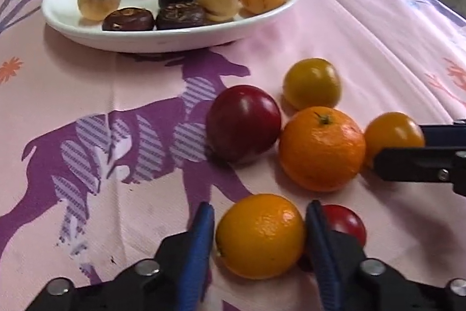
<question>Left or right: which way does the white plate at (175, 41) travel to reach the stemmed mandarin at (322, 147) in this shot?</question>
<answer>right</answer>
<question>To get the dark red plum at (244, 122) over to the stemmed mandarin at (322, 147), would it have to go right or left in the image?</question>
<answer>right</answer>
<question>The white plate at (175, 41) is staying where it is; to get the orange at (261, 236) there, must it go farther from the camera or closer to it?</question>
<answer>farther</answer>
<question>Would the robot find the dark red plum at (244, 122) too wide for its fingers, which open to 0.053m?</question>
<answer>no</answer>
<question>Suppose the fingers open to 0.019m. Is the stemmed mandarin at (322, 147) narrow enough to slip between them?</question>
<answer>no</answer>
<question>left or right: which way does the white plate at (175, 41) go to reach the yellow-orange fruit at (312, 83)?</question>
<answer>right</answer>
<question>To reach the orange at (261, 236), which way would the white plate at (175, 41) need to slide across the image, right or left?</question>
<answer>right</answer>
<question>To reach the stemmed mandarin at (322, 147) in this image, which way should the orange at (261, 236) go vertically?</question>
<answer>up</answer>
